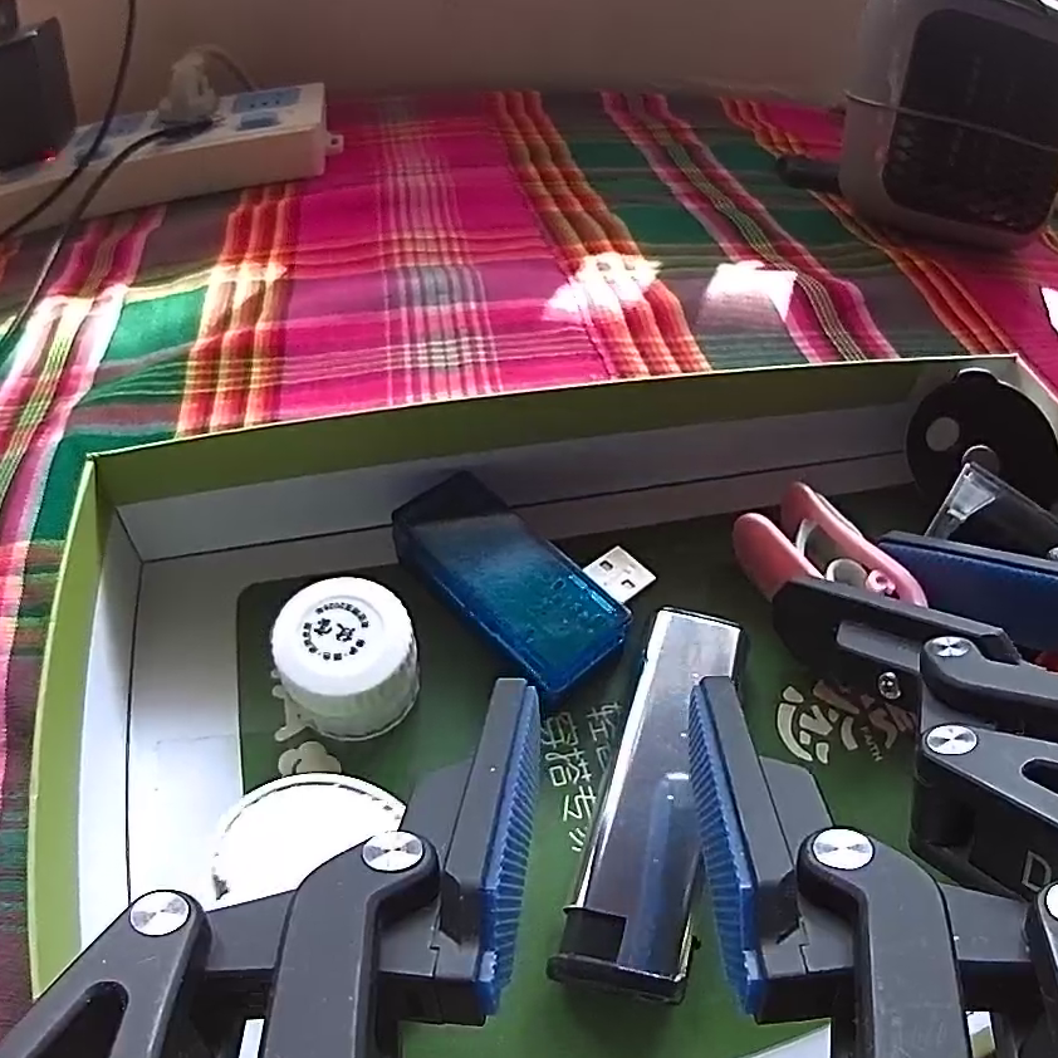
More than 10 millimetres wide: is that true of the blue case @ (458,535)?
A) No
B) Yes
=> B)
Do you think the small heater @ (974,70) or the blue case @ (458,535) is closer to the camera?
A) the blue case
B) the small heater
=> A)
